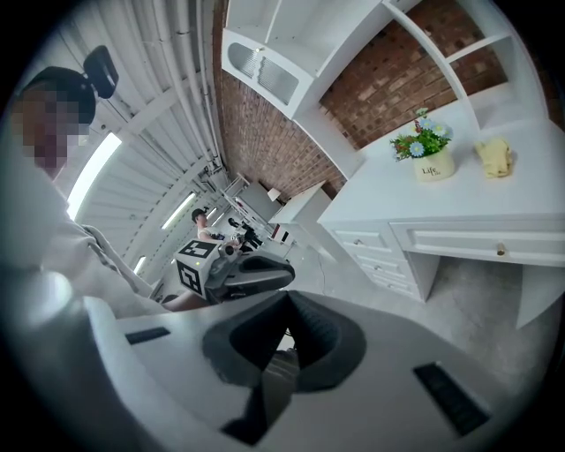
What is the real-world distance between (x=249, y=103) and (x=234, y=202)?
2.364m

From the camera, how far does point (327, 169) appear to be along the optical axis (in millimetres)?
1256

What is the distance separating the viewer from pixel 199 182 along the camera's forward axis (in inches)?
129.99

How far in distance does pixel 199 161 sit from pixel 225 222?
7.991ft

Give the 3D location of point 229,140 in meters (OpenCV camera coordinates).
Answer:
(-1.031, -1.516, 2.072)

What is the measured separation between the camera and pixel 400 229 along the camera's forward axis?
32.7 centimetres

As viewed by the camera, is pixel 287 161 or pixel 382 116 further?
pixel 287 161

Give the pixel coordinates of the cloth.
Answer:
(494, 157)

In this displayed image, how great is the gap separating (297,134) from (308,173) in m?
0.480

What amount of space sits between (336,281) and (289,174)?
1.467 m

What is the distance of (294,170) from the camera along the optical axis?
164.5 cm

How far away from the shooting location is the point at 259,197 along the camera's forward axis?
8.672 ft

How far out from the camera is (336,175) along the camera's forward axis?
1.232 metres

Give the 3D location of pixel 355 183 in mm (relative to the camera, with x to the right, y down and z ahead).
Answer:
(382, -232, 681)

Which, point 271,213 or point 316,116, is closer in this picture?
point 316,116

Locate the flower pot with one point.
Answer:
[432,164]

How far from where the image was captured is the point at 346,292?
1.058 m

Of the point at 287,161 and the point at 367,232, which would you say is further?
the point at 287,161

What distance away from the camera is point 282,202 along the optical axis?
2744mm

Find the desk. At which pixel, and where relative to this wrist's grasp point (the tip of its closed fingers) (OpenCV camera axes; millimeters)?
(398, 204), offset (349, -115, 230)
